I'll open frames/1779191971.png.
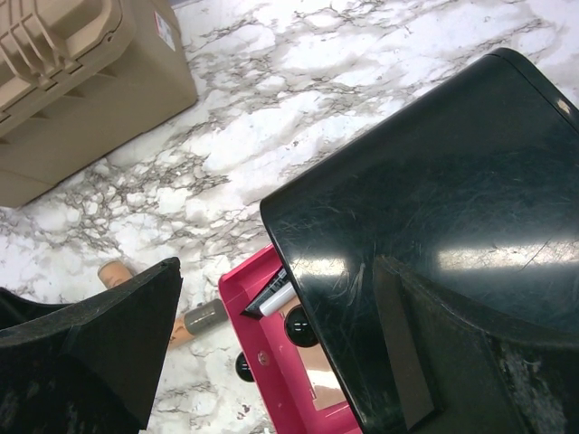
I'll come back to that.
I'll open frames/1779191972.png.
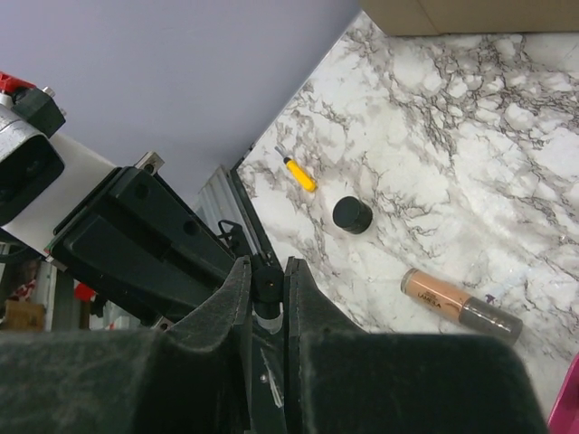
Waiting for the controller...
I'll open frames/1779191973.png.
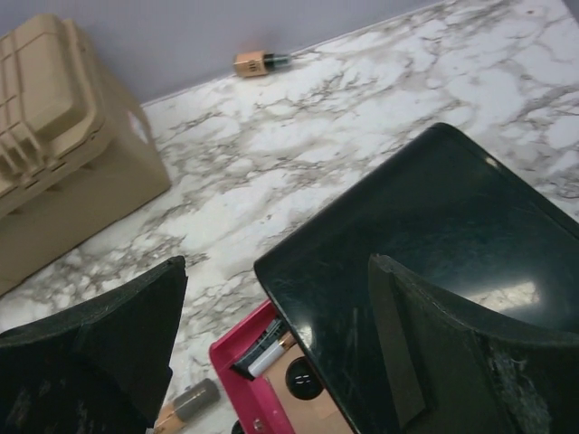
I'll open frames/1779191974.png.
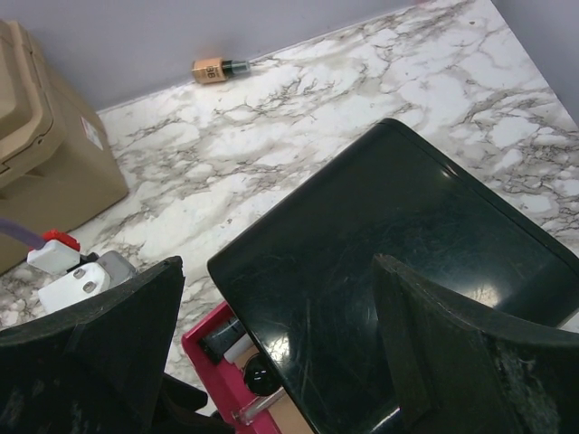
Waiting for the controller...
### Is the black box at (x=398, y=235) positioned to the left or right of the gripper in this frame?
Right

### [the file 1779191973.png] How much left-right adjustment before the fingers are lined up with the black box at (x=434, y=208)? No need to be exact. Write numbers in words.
Eleven centimetres to the right

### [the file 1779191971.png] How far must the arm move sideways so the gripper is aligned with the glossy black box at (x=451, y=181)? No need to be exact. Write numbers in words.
Ten centimetres to the right

